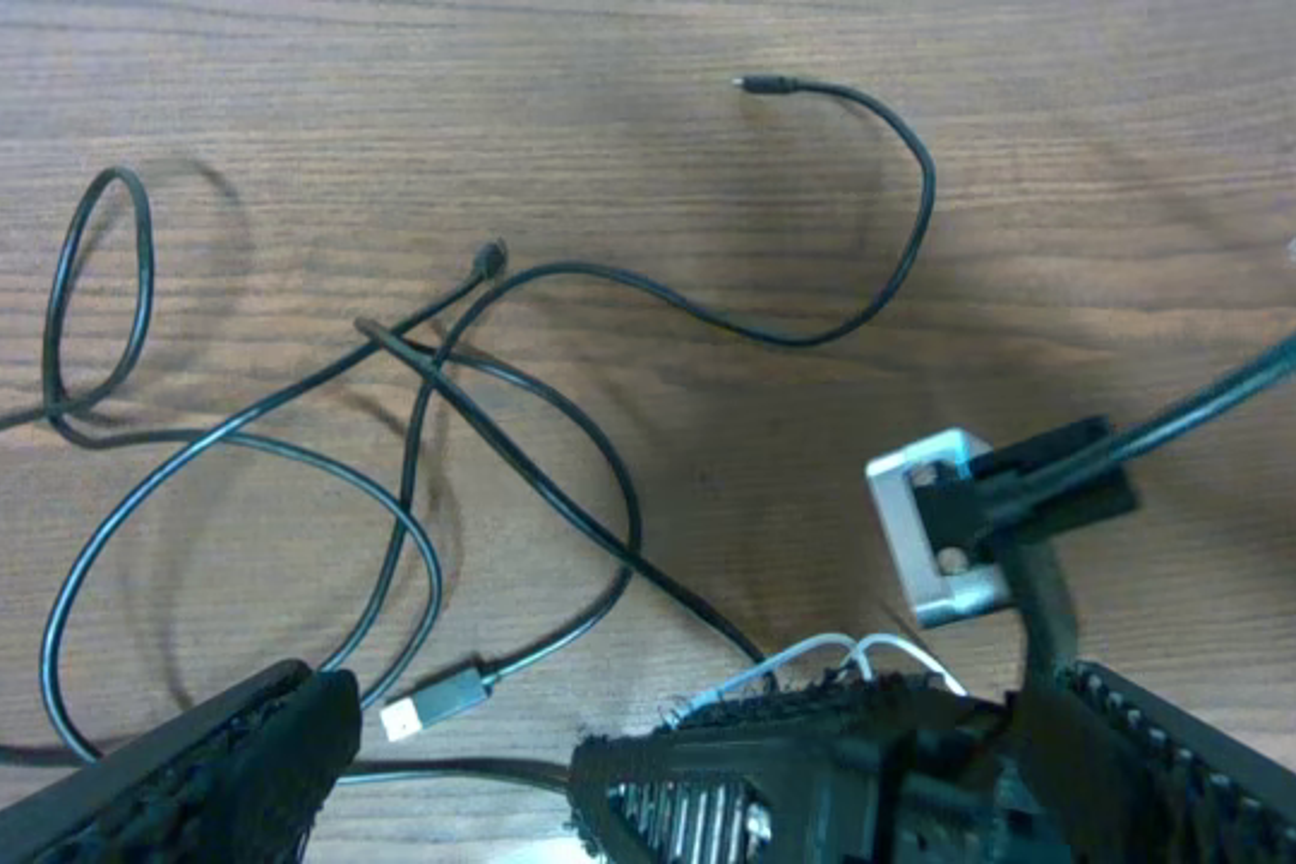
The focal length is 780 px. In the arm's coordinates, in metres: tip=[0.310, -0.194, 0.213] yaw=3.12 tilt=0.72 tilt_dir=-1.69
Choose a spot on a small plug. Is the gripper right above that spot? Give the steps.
Small plug: pixel (769, 85)
Spot straight below the gripper: (639, 662)
Error right in the image ≈ 0.052 m
Error up in the image ≈ 0.263 m
Image right, in the arm's axes = (cos(yaw), sin(yaw)) = (cos(3.12), sin(3.12)) = (-1.000, 0.022)
Image up, in the arm's axes = (-sin(yaw), cos(yaw)) = (-0.022, -1.000)
Move = error right · image right + error up · image up = 0.052 · (-1.000, 0.022) + 0.263 · (-0.022, -1.000) = (-0.058, -0.262) m
Goal = tip + move = (0.310, -0.194) + (-0.058, -0.262) = (0.252, -0.456) m
Length of the move = √((-0.058)² + (-0.262)²) = 0.268 m
Lined up (within 0.02 m)? 0.268 ≥ 0.02, so no
